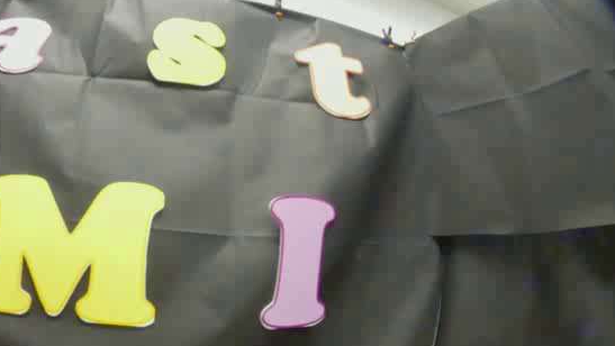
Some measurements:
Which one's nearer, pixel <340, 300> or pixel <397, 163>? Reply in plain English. The nearer to the camera, of pixel <340, 300> and pixel <397, 163>, is pixel <340, 300>.
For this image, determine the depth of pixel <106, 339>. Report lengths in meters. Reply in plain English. In this image, the depth of pixel <106, 339> is roughly 0.481 m.
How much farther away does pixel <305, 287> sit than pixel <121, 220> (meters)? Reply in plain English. How much farther pixel <305, 287> is than pixel <121, 220> from the camera: 0.135 m.
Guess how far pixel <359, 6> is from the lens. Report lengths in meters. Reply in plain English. The depth at pixel <359, 6> is 1.255 m.
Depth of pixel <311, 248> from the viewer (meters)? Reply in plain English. From the lens, pixel <311, 248> is about 0.745 m away.
